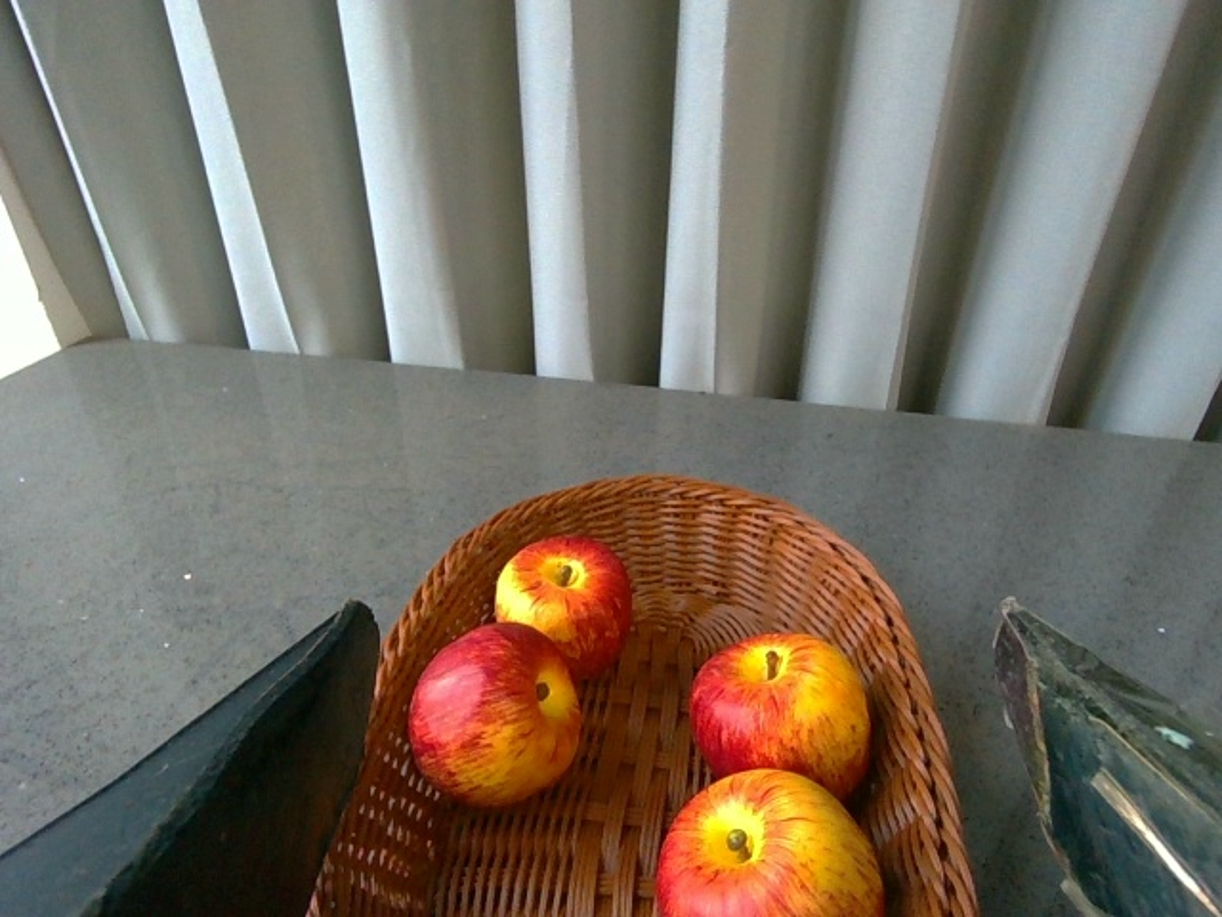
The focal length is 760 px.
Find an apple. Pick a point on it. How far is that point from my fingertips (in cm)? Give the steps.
Where the fingertips would meet: at (676, 627), depth ≈ 10.2 cm
Apple: at (760, 845), depth ≈ 24.7 cm
Ahead = object depth - fingertip depth = 24.7 - 10.2 = 14.5 cm
Right of the fingertips ≈ 4.0 cm
Down from the fingertips ≈ 10.2 cm
Straight-line distance = √(ahead² + right² + down²) = √(14.5² + 4.0² + 10.2²) = 18.2 cm
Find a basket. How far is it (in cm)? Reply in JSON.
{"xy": [728, 564], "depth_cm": 44.4}
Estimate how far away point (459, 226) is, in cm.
67.5
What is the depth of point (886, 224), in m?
0.59
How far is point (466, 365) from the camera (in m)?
0.76
